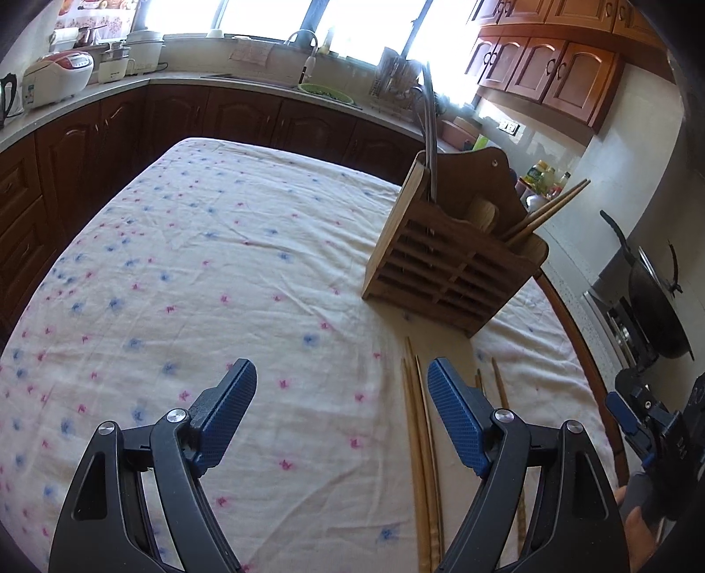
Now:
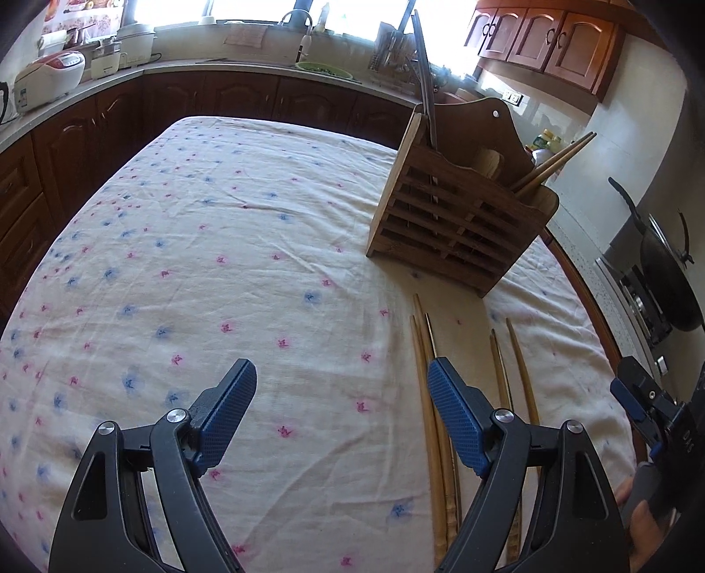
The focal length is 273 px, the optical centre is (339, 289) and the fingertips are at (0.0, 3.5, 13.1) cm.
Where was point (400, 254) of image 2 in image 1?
[394, 298]
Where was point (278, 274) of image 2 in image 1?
[279, 316]
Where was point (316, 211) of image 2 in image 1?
[315, 251]
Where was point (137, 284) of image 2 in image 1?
[143, 318]
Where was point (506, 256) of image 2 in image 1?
[495, 301]
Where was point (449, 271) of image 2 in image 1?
[439, 314]
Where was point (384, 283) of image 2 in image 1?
[378, 326]
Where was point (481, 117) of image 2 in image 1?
[480, 167]
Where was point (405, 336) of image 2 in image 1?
[396, 378]
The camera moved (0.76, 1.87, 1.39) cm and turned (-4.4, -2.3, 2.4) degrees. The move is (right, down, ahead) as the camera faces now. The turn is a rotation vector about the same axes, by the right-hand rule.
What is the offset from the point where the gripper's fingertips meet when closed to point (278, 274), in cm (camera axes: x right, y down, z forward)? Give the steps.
Same point in image 1: (279, 316)
Lens distortion: small
Without the rotation = (279, 316) rotated by (4.4, 2.3, -2.4) degrees = (291, 297)
Disparity in y = 297 - 274 = 23 px
Pixels from centre = 297 - 289 = 8 px
Depth = (focal length * move down - pixels from centre * move ahead) / disparity = (273 * 1.87 - 8 * 1.39) / 23 = (510.51 - 11.12) / 23 = 499.39 / 23 = 21.7 cm
Right of the camera = (x - centre x) * depth / focal length = (278 - 339) * 21.7 / 273 = -4.8 cm
Down from the camera = (y - centre y) * depth / focal length = (274 - 289) * 21.7 / 273 = -1.2 cm
From the fingertips = (right, down, depth) - fingertips = (-4.8, -1.2, 21.7) - (0.0, 3.5, 13.1) = (-4.8, -4.7, 8.6) cm
Between the fingers? no
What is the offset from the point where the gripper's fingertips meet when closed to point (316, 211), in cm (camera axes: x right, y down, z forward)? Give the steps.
Same point in image 1: (315, 251)
Lens distortion: too large to triangulate
Estimated depth ≈ 27.9 cm
Right of the camera ≈ -2.4 cm
Down from the camera ≈ -8.2 cm
From the fingertips = (right, down, depth) - fingertips = (-2.4, -8.2, 27.9) - (0.0, 3.5, 13.1) = (-2.4, -11.7, 14.8) cm
Between the fingers? no
